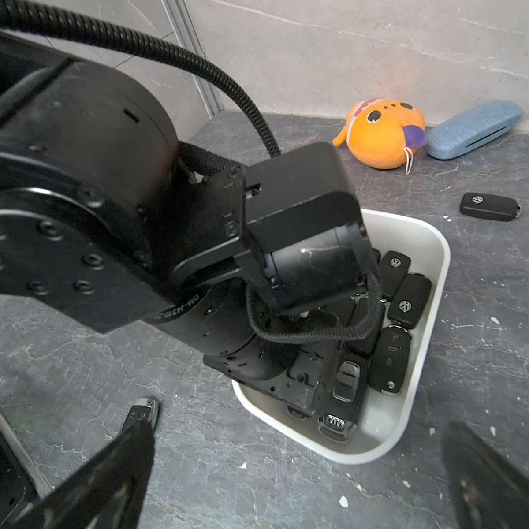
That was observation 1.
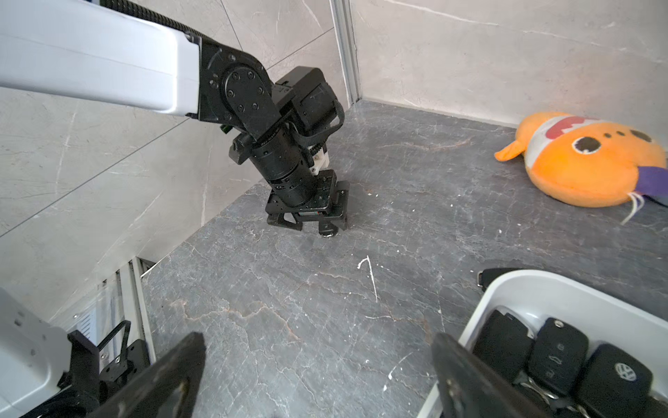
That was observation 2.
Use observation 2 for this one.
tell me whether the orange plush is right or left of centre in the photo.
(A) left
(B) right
B

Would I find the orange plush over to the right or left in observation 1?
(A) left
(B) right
B

